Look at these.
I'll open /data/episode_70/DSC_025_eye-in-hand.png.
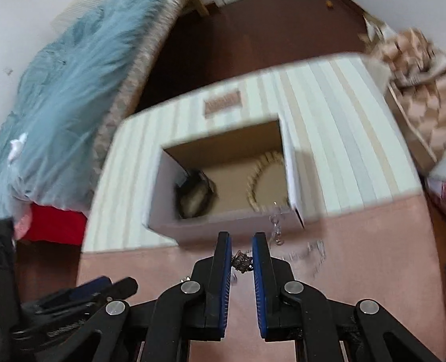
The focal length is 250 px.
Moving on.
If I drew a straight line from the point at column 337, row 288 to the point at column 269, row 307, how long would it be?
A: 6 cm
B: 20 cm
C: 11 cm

B

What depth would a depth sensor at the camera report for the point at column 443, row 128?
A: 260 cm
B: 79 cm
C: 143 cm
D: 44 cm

D

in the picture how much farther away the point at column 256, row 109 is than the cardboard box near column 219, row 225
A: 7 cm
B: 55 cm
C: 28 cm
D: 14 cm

D

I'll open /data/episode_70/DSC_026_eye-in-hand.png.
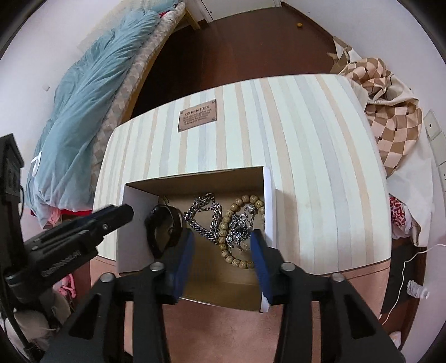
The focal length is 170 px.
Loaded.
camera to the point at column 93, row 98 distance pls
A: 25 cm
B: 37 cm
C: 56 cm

B

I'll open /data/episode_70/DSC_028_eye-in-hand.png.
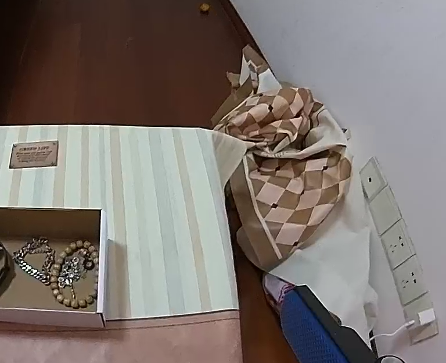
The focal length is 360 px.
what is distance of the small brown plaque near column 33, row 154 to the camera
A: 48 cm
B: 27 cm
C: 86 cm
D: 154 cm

A

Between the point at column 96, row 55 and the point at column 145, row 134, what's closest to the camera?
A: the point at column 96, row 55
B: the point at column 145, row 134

B

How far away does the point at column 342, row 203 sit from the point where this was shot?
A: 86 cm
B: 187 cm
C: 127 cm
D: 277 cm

A

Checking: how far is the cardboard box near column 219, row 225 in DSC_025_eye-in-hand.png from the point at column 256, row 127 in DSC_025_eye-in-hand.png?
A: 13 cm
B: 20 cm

A

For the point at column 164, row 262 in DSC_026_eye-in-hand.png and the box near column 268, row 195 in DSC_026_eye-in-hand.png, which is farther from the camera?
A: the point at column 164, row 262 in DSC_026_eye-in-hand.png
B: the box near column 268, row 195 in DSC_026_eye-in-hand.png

B

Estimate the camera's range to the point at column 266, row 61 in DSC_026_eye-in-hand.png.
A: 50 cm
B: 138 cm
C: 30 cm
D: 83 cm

D

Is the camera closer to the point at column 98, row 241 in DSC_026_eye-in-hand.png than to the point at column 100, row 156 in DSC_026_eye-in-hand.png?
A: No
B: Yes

B

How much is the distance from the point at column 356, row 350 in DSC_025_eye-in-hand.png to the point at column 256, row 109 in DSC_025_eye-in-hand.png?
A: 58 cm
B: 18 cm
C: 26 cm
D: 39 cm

D

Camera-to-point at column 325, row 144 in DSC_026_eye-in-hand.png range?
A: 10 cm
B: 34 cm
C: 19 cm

C

